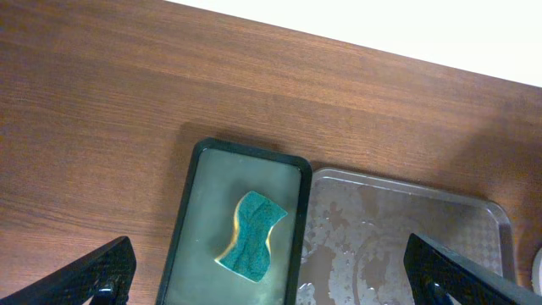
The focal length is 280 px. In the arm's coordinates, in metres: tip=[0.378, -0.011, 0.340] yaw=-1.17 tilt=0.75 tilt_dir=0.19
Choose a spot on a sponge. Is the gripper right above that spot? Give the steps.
Sponge: pixel (246, 257)
Where the gripper would land: (227, 235)
Error right in the picture ≈ 0.027 m
Error up in the picture ≈ -0.031 m
Picture right, in the arm's axes = (cos(yaw), sin(yaw)) = (cos(-1.17), sin(-1.17)) = (0.390, -0.921)
Picture up, in the arm's axes = (-sin(yaw), cos(yaw)) = (0.921, 0.390)
Move = error right · picture right + error up · picture up = 0.027 · (0.390, -0.921) + (-0.031) · (0.921, 0.390) = (-0.018, -0.037) m
New position = tip + move = (0.378, -0.011) + (-0.018, -0.037) = (0.360, -0.048) m
Length of the move = √((-0.018)² + (-0.037)²) = 0.041 m
Lined up (within 0.02 m)? 0.041 ≥ 0.02, so no
